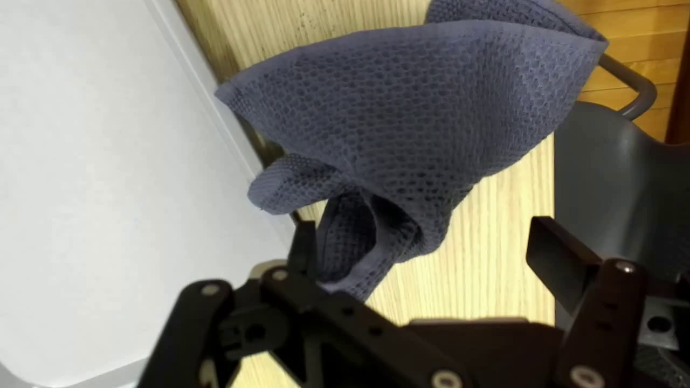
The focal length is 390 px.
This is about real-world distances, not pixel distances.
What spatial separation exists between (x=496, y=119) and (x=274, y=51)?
0.451 ft

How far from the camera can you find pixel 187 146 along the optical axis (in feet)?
0.858

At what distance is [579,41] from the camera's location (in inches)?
7.91

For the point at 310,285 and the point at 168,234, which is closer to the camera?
the point at 310,285

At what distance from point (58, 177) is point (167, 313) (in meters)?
0.128

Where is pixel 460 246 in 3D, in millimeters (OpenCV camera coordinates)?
(86, 44, 301)

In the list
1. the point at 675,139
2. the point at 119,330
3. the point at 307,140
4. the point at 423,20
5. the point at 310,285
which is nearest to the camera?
the point at 310,285

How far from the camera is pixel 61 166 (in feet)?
0.870

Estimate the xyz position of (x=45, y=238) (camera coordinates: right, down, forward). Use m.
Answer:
(-0.221, 0.036, 0.286)

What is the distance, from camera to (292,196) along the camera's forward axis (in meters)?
0.235

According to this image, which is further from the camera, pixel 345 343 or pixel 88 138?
pixel 88 138

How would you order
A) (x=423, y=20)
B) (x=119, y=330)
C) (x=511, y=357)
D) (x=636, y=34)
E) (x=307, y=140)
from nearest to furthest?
(x=511, y=357), (x=307, y=140), (x=423, y=20), (x=119, y=330), (x=636, y=34)

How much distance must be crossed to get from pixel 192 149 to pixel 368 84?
0.133 meters

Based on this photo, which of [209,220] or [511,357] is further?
[209,220]

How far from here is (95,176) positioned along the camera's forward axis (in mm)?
268

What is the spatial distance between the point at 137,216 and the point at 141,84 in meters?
0.094

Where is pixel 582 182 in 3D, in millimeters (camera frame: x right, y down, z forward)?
(357, -10, 602)

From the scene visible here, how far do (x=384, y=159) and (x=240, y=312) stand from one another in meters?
0.111

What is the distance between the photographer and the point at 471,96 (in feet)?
0.665

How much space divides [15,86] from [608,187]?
700mm

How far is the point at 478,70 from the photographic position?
203mm

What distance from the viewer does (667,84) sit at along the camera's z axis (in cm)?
102.1

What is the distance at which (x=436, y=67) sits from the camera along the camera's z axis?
0.660 feet
